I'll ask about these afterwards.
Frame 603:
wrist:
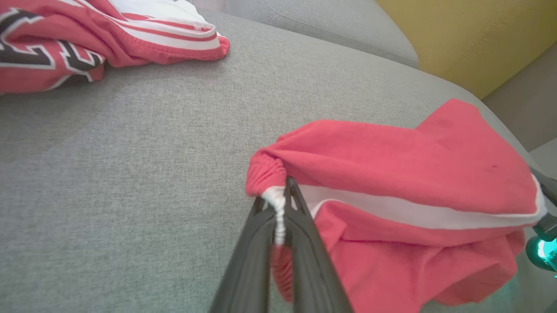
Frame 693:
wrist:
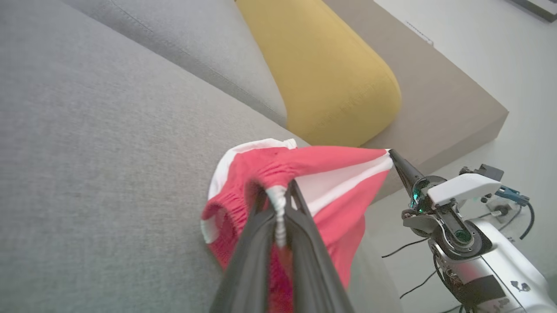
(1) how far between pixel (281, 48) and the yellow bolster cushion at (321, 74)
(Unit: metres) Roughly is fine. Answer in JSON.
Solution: {"result_m": 0.24}
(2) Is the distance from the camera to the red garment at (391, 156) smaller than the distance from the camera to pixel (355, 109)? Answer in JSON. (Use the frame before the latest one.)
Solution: {"result": true}
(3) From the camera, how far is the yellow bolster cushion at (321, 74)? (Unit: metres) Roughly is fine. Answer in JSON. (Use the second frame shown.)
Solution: {"result_m": 0.70}
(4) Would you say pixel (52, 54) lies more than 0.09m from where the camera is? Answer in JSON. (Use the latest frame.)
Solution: {"result": true}
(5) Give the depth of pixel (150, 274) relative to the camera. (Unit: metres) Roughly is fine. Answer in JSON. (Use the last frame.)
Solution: {"result_m": 0.13}
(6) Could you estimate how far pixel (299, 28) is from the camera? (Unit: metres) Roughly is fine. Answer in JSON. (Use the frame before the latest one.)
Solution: {"result_m": 0.50}
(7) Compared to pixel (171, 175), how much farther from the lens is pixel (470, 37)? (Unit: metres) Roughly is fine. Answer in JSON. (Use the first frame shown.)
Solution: {"result_m": 0.44}
